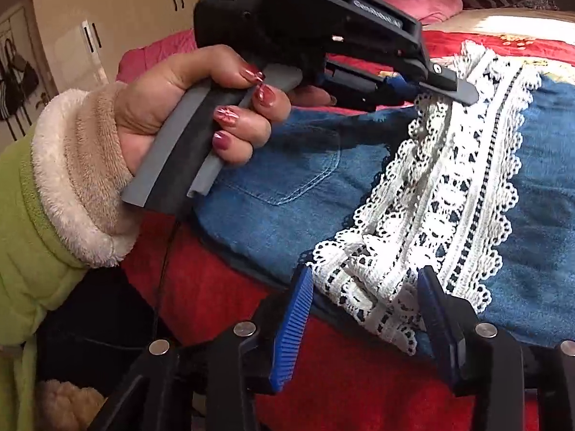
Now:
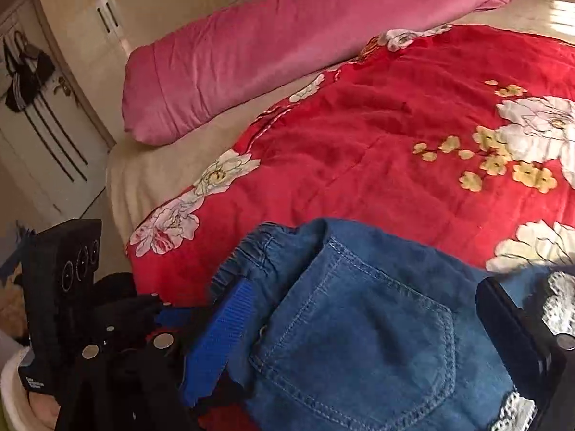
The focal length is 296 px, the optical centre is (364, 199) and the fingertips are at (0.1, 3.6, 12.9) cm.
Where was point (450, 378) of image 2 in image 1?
[335, 160]
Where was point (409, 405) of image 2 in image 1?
[303, 179]
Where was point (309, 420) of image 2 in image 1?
[223, 190]
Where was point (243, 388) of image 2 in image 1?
[186, 169]
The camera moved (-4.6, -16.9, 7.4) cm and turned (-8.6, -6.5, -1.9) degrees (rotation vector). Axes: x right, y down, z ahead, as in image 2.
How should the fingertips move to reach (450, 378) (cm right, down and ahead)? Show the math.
In image 1: (335, 160)
Lens distortion: too large to triangulate
Depth by eye ≈ 14.4 cm
Right of the camera ≈ 5.0 cm
Down from the camera ≈ 10.4 cm
Offset = (right, down, depth) − fingertips = (5.0, 10.4, 14.4) − (0.1, 3.6, 12.9) = (4.9, 6.8, 1.5) cm
Between the fingers? no
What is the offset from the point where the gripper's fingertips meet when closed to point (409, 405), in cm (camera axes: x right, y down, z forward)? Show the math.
In image 1: (303, 179)
Lens distortion: too large to triangulate
Depth by eye ≈ 14.1 cm
Right of the camera ≈ 2.6 cm
Down from the camera ≈ 12.1 cm
Offset = (right, down, depth) − fingertips = (2.6, 12.1, 14.1) − (0.1, 3.6, 12.9) = (2.5, 8.5, 1.2) cm
Between the fingers? no
